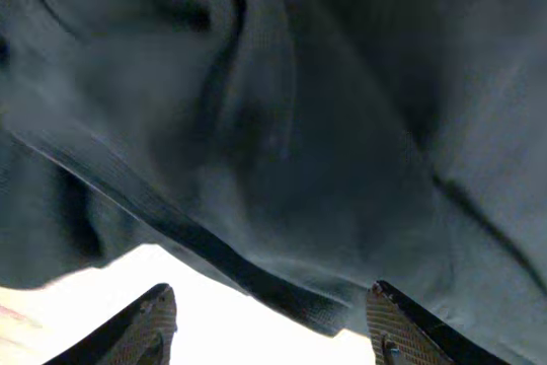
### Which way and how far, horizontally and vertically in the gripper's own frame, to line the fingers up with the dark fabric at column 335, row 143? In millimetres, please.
right: 27 mm; up: 28 mm

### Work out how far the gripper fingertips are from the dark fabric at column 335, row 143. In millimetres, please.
69 mm

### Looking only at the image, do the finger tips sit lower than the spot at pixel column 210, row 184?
yes

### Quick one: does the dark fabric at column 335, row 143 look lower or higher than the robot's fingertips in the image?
higher

